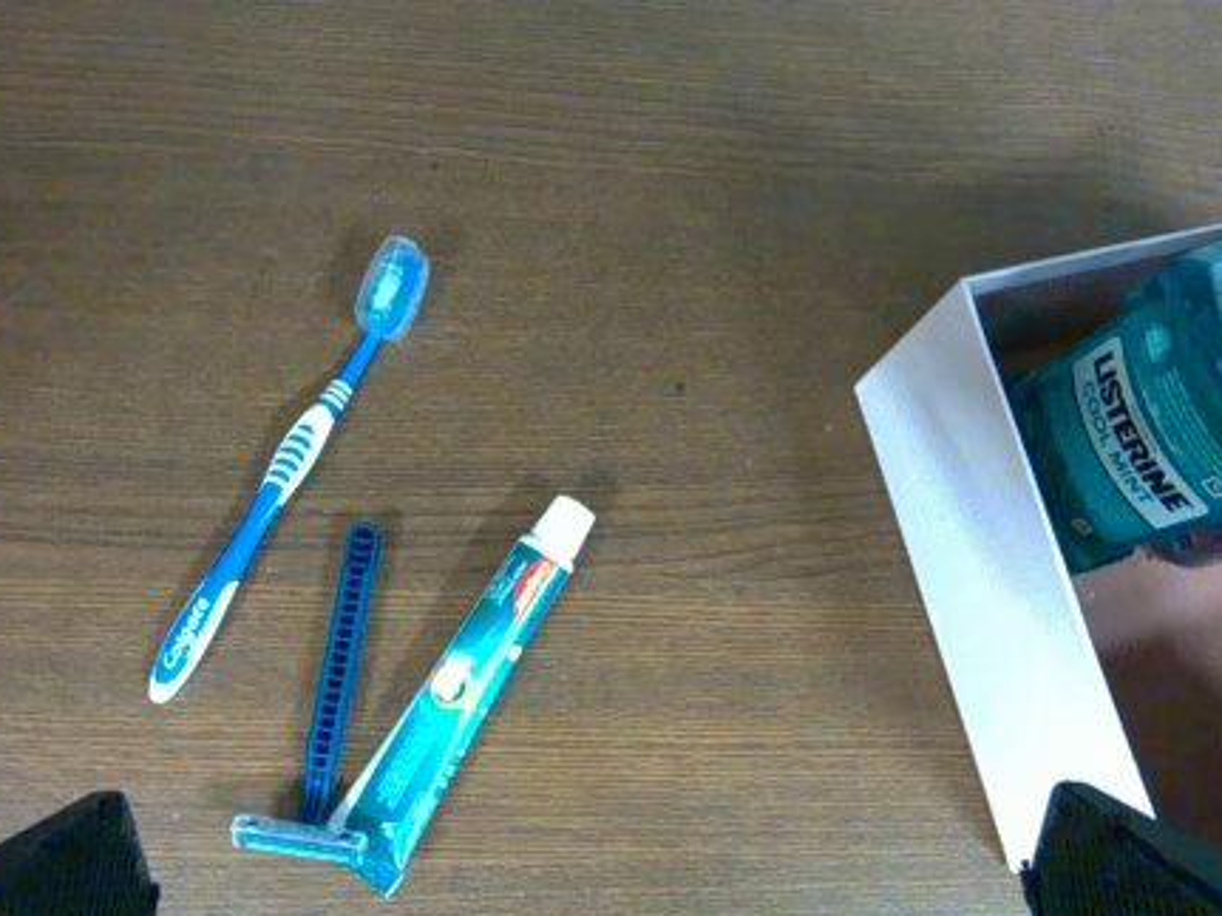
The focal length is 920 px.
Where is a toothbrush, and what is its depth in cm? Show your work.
Location: (389, 296)
Endpoints: (166, 702), (417, 247)
Size in the image = sqrt((417 - 166)^2 + (702 - 247)^2) = 520 px
True size ≈ 18.5 cm
Depth = focal length * true size / size in the image = 920 * 18.5 / 520 = 32.7 cm
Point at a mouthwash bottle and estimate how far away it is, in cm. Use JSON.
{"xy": [1197, 426], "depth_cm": 24.0}
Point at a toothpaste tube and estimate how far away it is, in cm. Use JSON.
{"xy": [372, 835], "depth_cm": 30.2}
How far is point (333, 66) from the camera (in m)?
0.384
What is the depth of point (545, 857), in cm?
31.7
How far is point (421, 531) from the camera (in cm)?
34.0
